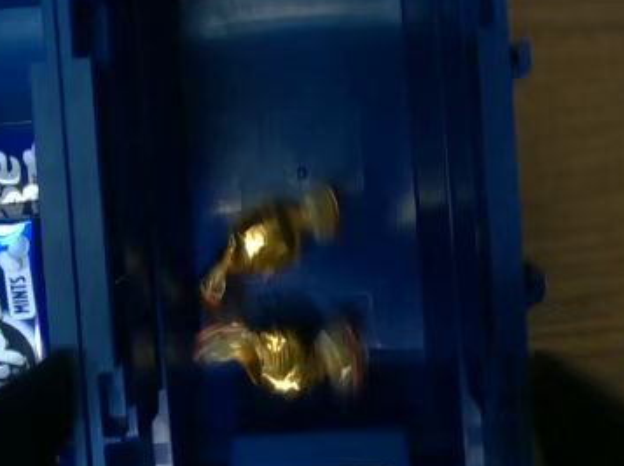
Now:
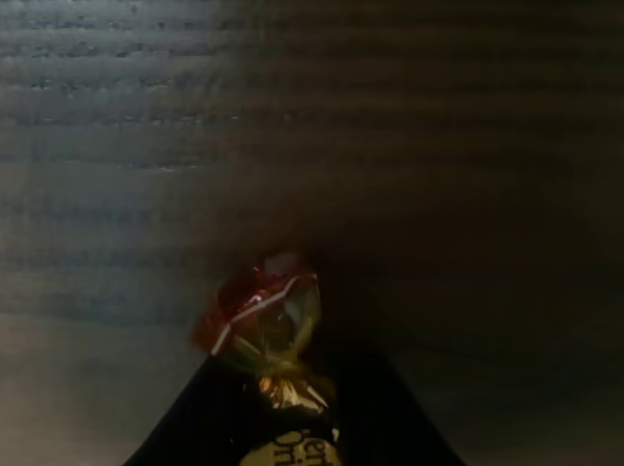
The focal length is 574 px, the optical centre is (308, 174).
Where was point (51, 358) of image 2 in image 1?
out of view
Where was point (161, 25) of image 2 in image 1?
out of view
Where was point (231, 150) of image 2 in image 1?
out of view
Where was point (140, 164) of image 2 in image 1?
out of view
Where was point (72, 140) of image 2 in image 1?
out of view
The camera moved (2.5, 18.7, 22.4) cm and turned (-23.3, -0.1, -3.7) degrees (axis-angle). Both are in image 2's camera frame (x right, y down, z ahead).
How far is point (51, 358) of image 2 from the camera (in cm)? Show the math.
Same point in image 1: out of view, so can't triangulate
Depth ≈ 9.4 cm
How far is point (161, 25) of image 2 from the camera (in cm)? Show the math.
Same point in image 1: out of view, so can't triangulate
Depth ≈ 7.3 cm
